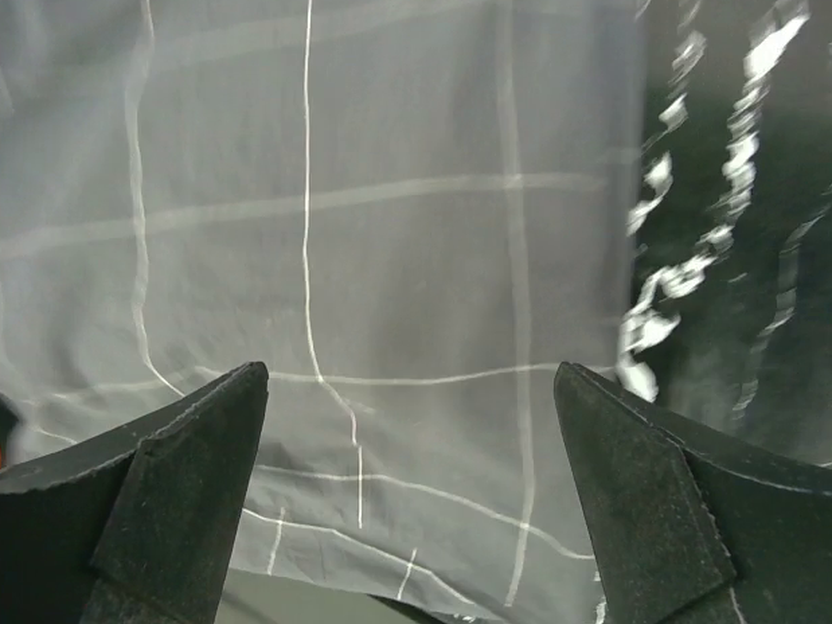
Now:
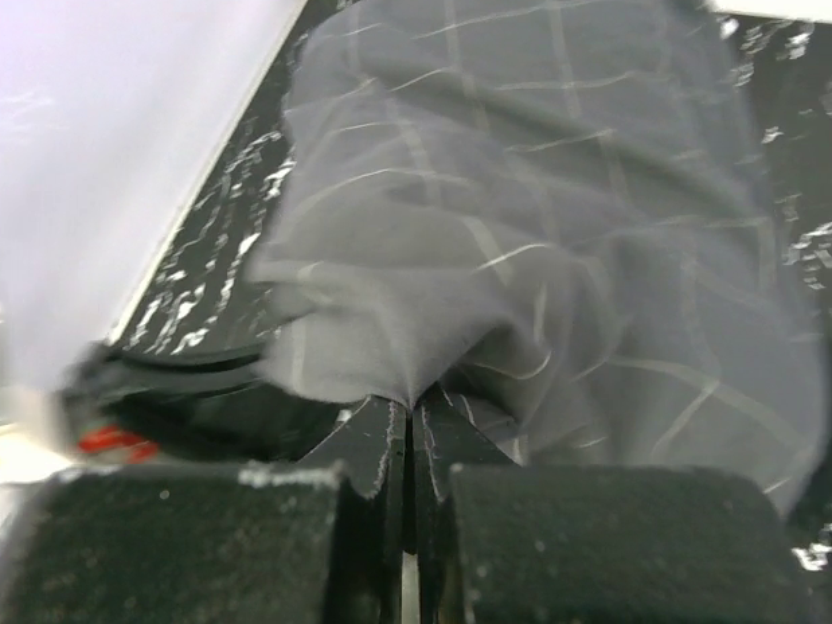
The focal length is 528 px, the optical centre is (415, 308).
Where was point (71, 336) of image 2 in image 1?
out of view
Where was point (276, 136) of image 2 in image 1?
out of view
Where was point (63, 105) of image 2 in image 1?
out of view
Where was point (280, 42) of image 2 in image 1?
out of view
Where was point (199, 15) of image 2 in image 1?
out of view
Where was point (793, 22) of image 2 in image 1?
out of view
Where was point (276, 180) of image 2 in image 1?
out of view
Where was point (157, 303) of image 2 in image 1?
out of view
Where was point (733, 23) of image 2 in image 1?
out of view
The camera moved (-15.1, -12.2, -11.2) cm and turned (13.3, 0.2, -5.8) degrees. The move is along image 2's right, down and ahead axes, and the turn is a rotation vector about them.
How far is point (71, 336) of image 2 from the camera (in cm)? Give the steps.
Match in image 1: out of view, so can't triangulate
Depth by eye: about 66.0 cm
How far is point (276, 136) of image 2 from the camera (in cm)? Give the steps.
Match in image 1: out of view, so can't triangulate
Depth by eye: about 66.2 cm
